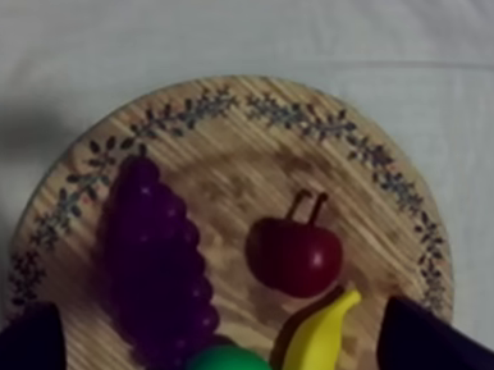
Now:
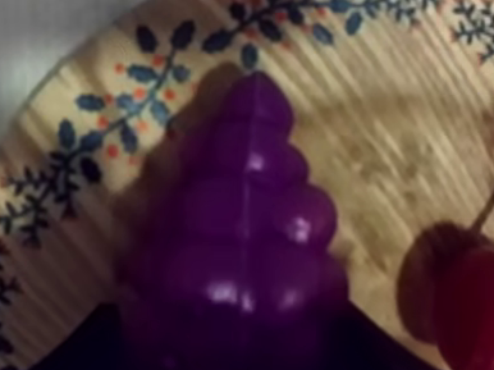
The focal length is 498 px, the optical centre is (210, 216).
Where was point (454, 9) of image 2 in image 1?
[247, 103]
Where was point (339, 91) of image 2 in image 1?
[189, 158]
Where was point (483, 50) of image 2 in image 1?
[268, 121]
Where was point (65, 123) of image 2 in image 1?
[62, 189]
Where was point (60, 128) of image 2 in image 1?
[60, 192]
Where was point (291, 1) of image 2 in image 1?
[159, 119]
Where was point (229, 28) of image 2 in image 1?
[131, 136]
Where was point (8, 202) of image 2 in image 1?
[37, 229]
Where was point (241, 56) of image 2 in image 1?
[138, 149]
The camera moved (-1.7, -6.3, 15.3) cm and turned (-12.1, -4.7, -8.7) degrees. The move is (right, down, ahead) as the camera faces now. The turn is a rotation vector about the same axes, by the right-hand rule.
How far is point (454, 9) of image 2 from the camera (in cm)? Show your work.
Match in image 1: (247, 103)
Lens distortion: too large to triangulate
Depth ≈ 14.2 cm
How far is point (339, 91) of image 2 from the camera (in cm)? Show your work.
Match in image 1: (189, 158)
Lens distortion: too large to triangulate
Depth ≈ 14.7 cm
